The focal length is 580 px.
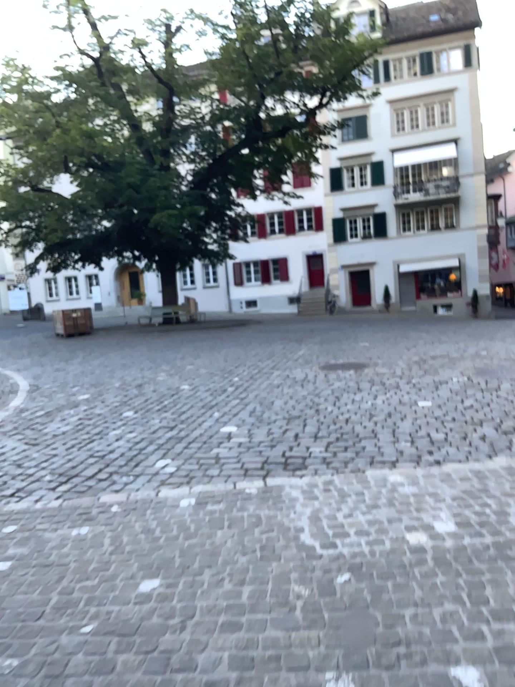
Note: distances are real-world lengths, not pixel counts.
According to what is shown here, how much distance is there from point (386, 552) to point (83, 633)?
144cm

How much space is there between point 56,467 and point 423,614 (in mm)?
3294

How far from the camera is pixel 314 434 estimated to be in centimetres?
489

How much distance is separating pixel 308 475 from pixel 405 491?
0.74 metres

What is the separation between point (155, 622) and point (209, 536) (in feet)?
2.67

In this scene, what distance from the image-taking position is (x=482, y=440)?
4191mm

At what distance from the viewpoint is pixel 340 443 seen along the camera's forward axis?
4.63 metres

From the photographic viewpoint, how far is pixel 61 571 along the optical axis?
2834 mm

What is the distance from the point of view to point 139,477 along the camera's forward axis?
4289 mm

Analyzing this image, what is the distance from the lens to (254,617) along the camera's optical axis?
7.67ft

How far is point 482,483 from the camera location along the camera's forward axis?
12.0 ft

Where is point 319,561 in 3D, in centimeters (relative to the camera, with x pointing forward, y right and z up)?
(278, 30, -109)

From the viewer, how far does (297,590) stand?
2520 mm

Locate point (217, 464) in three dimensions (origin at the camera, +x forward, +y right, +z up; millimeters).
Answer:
(4469, -303, -996)

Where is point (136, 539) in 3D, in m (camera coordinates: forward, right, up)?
(3.16, -0.66, -1.12)

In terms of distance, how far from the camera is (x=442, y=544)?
9.43ft
